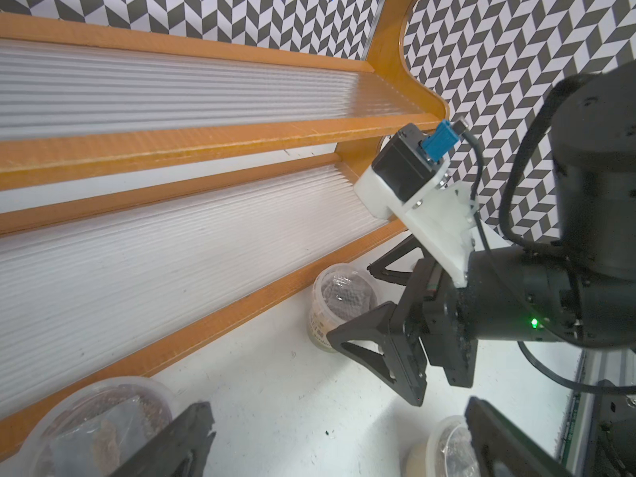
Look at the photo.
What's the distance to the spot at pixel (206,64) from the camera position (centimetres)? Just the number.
23.5
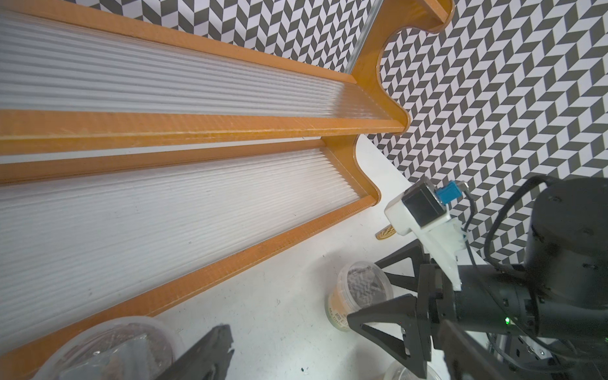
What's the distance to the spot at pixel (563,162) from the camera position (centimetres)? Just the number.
40.9
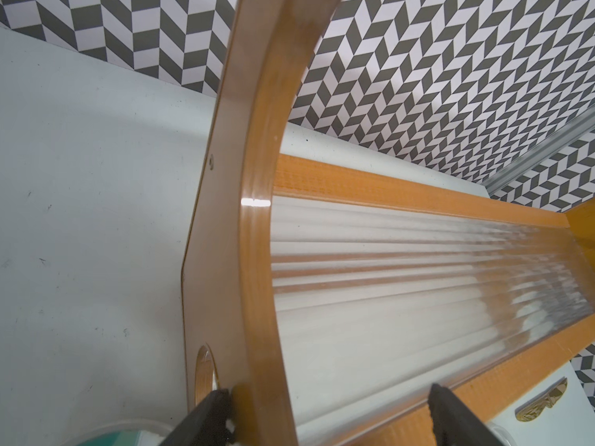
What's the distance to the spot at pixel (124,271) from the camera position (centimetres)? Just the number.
23.3
